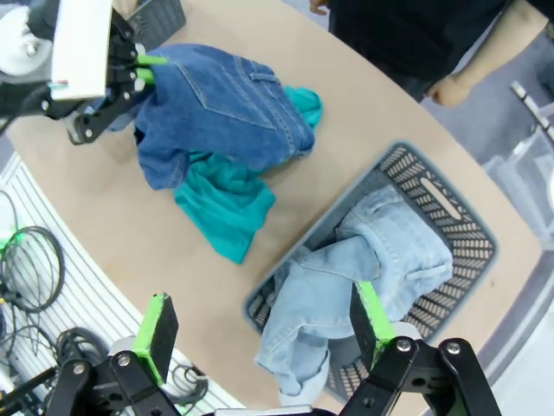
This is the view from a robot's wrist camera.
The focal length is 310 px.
Guess how far the surface at (318, 146) is from the lens. Use a full sentence.
Answer: From the lens, the surface at (318, 146) is about 49.9 cm away.
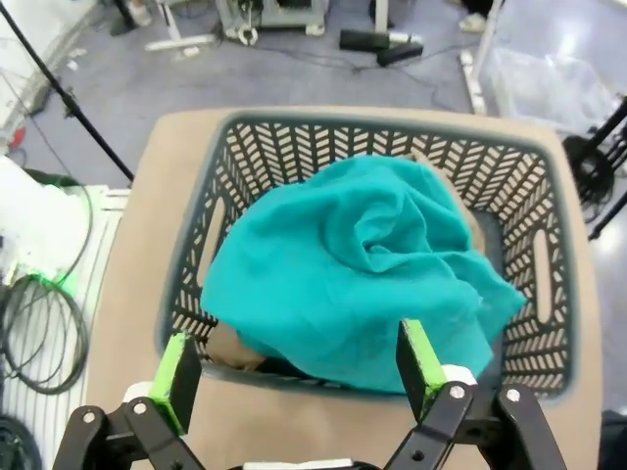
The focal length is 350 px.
Guess how far the surface at (498, 189) is from the lens. Use a full sentence.
Answer: From the lens, the surface at (498, 189) is about 33.3 cm away.
